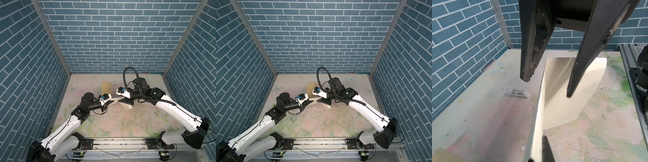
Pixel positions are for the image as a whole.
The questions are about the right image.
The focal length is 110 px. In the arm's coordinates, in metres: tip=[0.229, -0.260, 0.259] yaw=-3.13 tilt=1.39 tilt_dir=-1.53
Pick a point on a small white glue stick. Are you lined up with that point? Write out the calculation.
Small white glue stick: pixel (518, 92)
Where the gripper would land, going straight down: (538, 141)
Offset right in the picture: about -0.125 m
Offset up in the picture: about 0.290 m
Picture right, in the arm's axes = (cos(yaw), sin(yaw)) = (cos(-3.13), sin(-3.13)) = (-1.000, -0.012)
Picture up, in the arm's axes = (-sin(yaw), cos(yaw)) = (0.012, -1.000)
Move = offset right * picture right + offset up * picture up = -0.125 * (-1.000, -0.012) + 0.290 * (0.012, -1.000) = (0.128, -0.288) m
Target = tip + move = (0.229, -0.260) + (0.128, -0.288) = (0.357, -0.548) m
Length of the move = sqrt(0.128^2 + (-0.288)^2) = 0.315 m
Lined up (within 0.02 m)? 0.315 >= 0.02, so no
